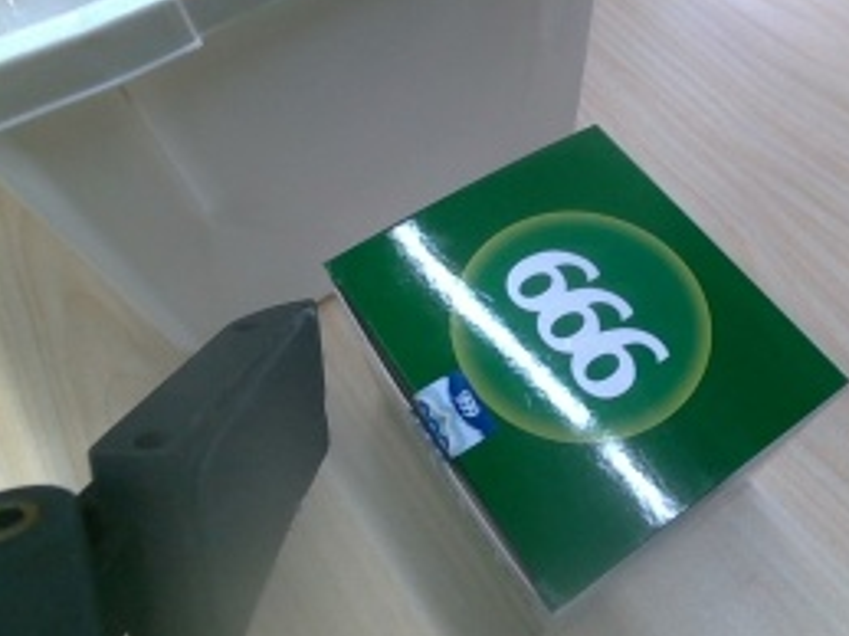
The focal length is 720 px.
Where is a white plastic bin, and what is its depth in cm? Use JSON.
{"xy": [231, 73], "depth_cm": 14.3}
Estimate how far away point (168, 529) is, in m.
0.065
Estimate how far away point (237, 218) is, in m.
0.176
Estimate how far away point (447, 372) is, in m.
0.141
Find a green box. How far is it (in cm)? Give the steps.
Location: (604, 368)
Endpoints: (467, 188), (701, 500)
Size in the image = sqrt((701 - 467)**2 + (500 - 188)**2) = 390 px
Real size ~ 8.3 cm
Depth = focal length * real size / size in the image = 720 * 8.3 / 390 = 15.3 cm
